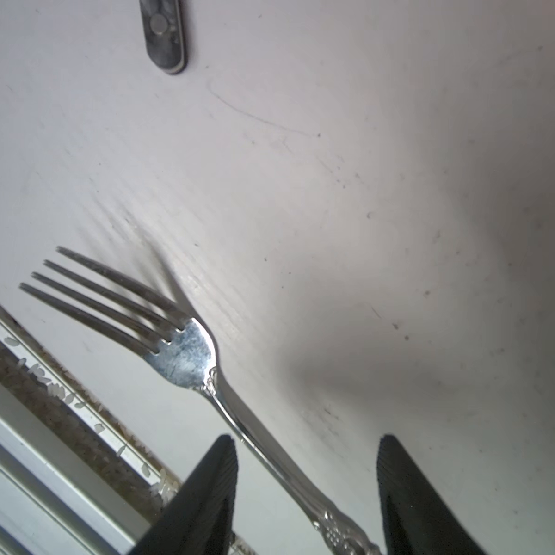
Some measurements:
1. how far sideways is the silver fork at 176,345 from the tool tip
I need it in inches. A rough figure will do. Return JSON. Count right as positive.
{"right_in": -2}
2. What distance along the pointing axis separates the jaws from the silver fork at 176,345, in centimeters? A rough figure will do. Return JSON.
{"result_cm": 4}
